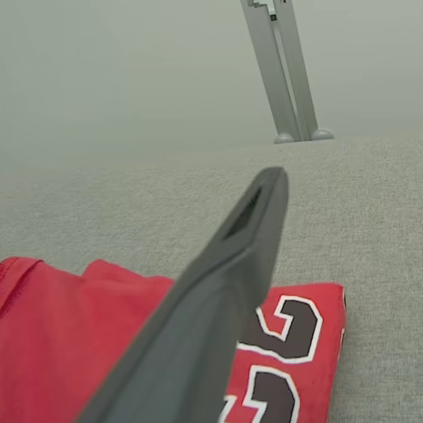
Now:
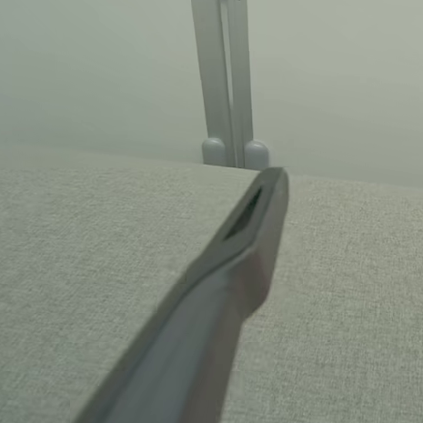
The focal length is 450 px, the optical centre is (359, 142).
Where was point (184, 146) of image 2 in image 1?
[258, 147]
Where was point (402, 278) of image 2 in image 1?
out of view
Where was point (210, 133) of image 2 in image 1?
[279, 130]
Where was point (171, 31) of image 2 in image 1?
[231, 45]
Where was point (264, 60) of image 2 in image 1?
[316, 53]
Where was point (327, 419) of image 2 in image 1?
out of view
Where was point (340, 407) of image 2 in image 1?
out of view
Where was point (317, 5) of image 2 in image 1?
out of view
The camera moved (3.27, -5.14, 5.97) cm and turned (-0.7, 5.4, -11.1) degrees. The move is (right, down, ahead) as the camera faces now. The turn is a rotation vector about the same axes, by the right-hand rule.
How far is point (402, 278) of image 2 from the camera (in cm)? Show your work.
Same point in image 1: out of view, so can't triangulate
Depth ≈ 31.4 cm
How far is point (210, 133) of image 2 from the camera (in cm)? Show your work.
Same point in image 1: (279, 130)
Lens distortion: small
Without the rotation = (279, 130) rotated by (0.7, -5.4, 11.1) degrees = (239, 105)
Disparity in x = 239 - 210 = 29 px
Pixels from centre = 239 - 359 = -120 px
Depth = (focal length · move right - pixels from centre · move ahead) / disparity = (450 · 3.27 - (-120) · 5.97) / 29 = (1471.5 - (-716.4)) / 29 = 2187.9 / 29 = 75.4 cm
